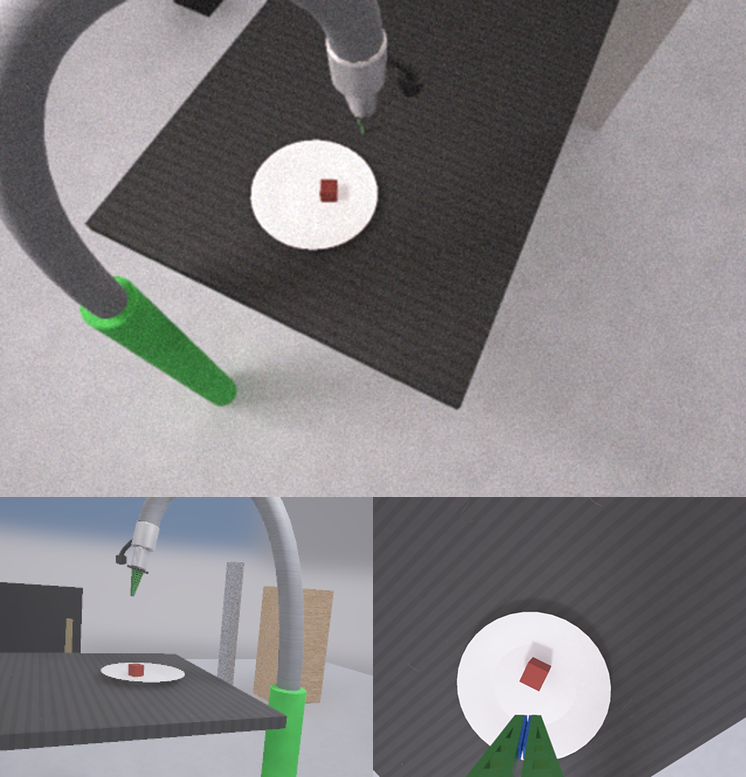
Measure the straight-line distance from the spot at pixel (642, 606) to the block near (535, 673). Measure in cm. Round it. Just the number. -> 18
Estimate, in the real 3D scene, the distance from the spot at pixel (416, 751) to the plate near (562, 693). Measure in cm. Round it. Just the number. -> 28
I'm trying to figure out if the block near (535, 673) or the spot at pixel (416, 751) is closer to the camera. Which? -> block near (535, 673)
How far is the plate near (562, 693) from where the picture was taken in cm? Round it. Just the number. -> 32
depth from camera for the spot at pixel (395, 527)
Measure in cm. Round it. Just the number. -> 31
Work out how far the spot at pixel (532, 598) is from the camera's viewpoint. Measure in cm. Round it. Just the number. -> 31
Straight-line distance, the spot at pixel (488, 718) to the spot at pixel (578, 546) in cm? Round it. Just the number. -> 29
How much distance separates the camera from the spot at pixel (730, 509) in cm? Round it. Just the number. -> 27
